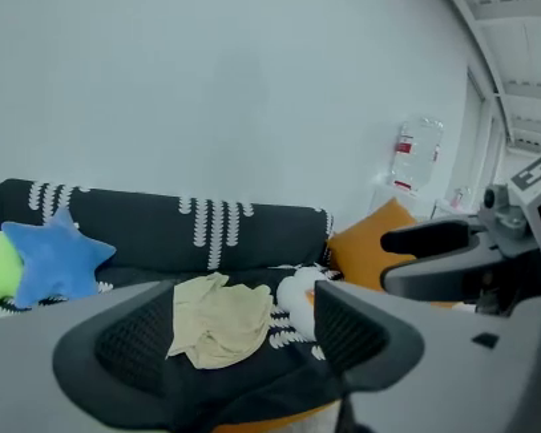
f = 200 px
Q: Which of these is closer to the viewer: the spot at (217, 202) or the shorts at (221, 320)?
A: the shorts at (221, 320)
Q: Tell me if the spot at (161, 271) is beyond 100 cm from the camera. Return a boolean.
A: false
